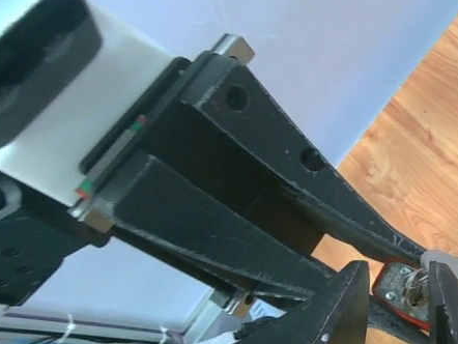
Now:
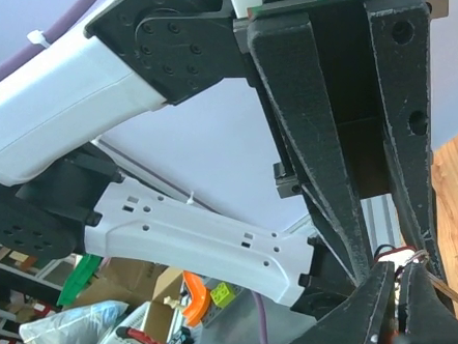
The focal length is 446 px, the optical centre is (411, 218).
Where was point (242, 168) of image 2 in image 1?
[122, 270]
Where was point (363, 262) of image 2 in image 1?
moved
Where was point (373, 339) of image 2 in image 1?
on the gripper
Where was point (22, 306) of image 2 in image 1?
out of view
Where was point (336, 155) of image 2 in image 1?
moved
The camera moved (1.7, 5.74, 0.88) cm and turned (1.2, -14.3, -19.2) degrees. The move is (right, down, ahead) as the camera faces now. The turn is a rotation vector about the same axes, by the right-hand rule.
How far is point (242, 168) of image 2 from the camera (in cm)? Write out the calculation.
Same point in image 1: (122, 270)
Lens distortion: small
Corrected for the turn = (122, 270) rotated by (-1.2, 14.3, 19.2) degrees = (257, 203)
Shift in y = 203 - 168 = 35 px
Pixels from centre = 203 - 218 = -15 px
Depth = (focal length * move down - pixels from centre * move ahead) / shift = (446 * 5.74 - (-15) * 0.88) / 35 = (2560.04 - (-13.2)) / 35 = 2573.24 / 35 = 73.5 cm
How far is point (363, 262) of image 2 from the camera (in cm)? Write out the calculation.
Same point in image 1: it moved, so can't triangulate
Estimated depth: about 16.7 cm
